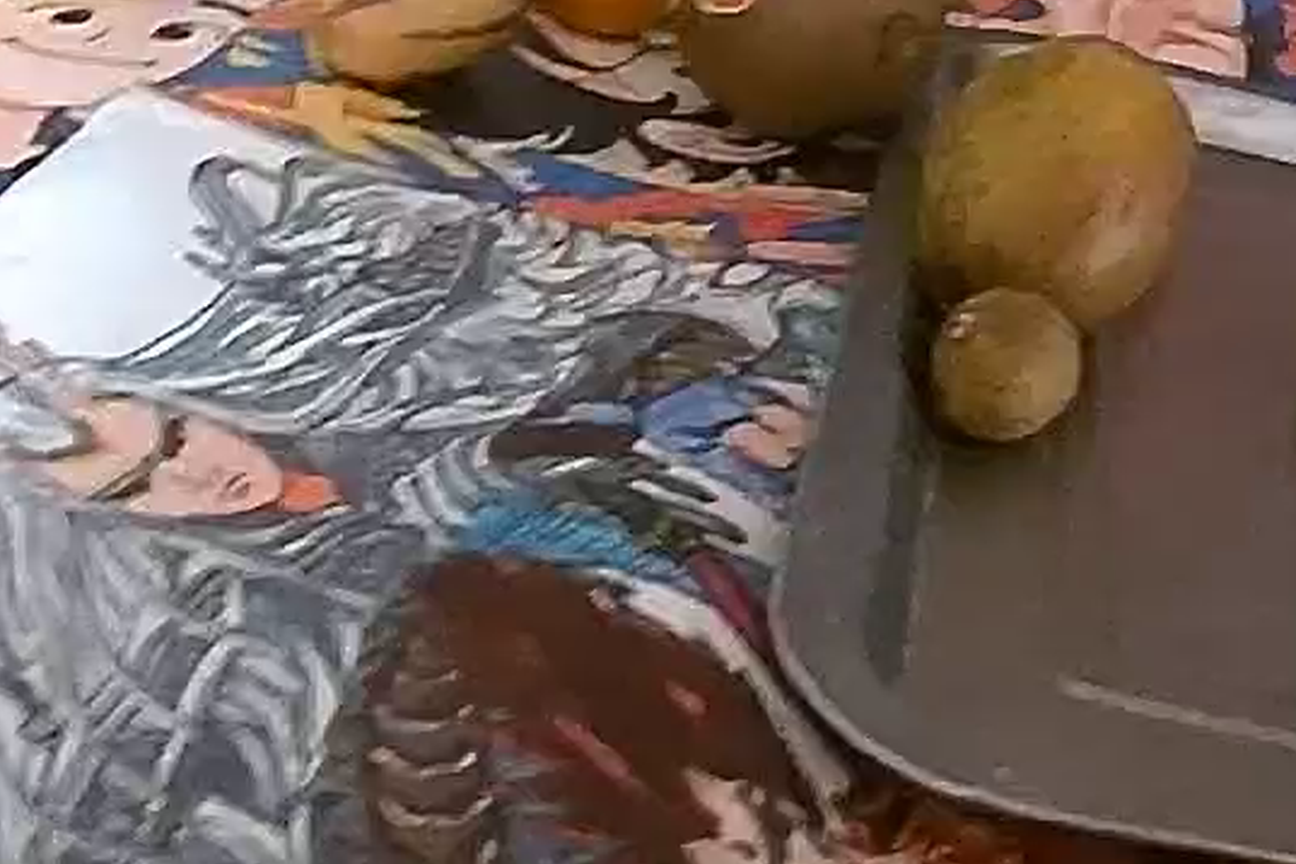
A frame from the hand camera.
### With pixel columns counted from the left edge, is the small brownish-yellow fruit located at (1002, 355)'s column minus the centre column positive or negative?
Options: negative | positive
positive

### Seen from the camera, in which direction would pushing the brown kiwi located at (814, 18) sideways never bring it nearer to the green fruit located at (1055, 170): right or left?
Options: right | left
left

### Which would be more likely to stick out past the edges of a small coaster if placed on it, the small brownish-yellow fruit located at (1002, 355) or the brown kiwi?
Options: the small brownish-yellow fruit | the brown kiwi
the brown kiwi

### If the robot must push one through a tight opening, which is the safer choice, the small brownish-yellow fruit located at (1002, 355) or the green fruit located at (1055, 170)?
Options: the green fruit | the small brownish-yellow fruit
the small brownish-yellow fruit

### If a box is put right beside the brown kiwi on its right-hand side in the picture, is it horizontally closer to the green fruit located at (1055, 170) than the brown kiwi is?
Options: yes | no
yes

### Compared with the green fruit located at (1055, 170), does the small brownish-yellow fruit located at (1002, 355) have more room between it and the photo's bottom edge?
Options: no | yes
no

